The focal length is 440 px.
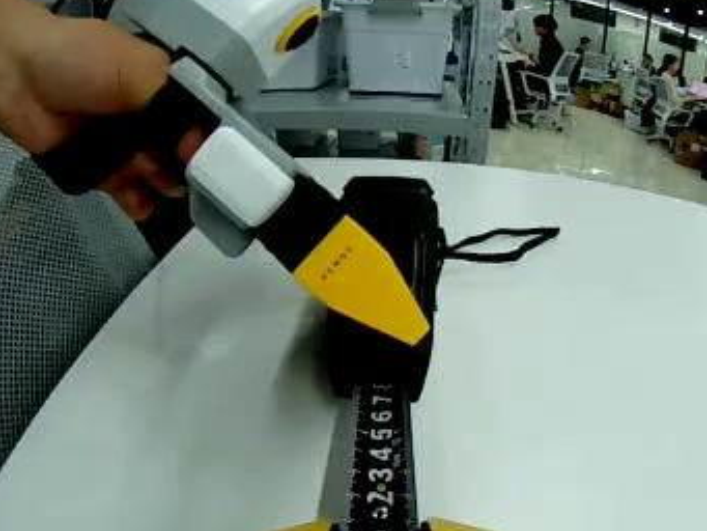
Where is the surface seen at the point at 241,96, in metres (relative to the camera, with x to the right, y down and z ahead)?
(-0.054, -0.082, 0.196)

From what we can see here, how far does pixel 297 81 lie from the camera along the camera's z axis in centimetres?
116.7

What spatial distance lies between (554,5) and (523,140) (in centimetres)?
320.8

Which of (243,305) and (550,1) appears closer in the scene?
(243,305)

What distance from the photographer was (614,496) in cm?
14.1

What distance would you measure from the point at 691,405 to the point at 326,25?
4.034ft

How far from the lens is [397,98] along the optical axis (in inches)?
41.86

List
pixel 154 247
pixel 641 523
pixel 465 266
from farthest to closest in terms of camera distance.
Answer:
pixel 154 247, pixel 465 266, pixel 641 523

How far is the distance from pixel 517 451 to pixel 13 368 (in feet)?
0.942

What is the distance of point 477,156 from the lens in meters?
0.914

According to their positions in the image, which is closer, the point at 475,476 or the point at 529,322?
the point at 475,476

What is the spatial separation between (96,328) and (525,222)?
0.354 m

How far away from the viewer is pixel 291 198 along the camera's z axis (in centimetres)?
14.9

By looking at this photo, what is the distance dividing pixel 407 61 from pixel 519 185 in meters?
0.739

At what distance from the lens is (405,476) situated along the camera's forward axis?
4.80 inches

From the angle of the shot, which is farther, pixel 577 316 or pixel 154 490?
pixel 577 316

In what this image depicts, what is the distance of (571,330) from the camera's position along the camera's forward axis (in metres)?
0.236

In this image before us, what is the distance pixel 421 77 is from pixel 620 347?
98.7 cm

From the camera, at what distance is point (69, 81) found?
0.139 meters

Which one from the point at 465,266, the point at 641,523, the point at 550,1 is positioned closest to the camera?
the point at 641,523

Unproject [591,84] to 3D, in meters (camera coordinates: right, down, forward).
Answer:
(3.131, -2.558, 4.944)

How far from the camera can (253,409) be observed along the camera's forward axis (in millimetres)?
192

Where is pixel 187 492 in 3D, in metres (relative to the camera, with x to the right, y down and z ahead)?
(-0.070, 0.090, 0.152)
